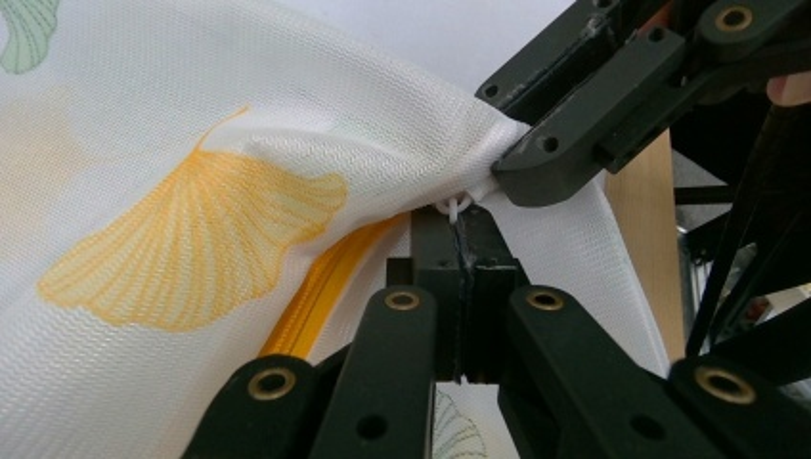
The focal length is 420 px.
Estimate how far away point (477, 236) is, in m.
0.096
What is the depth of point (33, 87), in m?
0.130
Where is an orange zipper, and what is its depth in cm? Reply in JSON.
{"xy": [316, 297], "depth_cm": 11.7}
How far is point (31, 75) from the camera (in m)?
0.132
